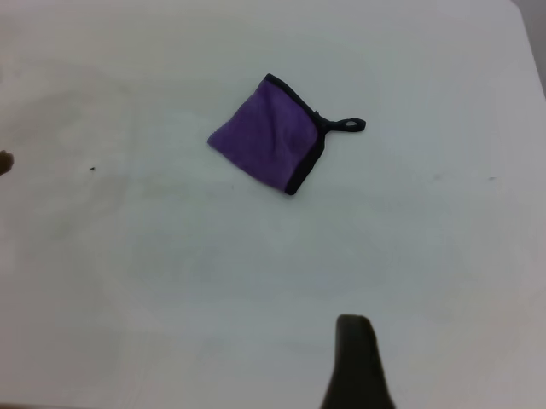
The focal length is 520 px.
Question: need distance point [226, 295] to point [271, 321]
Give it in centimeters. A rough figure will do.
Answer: They're about 5 centimeters apart.

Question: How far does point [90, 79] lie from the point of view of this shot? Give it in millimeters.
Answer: That's 637 millimeters.

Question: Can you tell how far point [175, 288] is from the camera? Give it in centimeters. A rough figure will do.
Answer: Close to 50 centimeters.

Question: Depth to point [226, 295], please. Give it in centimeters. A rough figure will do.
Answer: Point [226, 295] sits about 50 centimeters away.

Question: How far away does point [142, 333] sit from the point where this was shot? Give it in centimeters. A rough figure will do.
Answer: That's 48 centimeters.

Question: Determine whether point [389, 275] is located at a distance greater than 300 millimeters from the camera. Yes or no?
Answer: yes

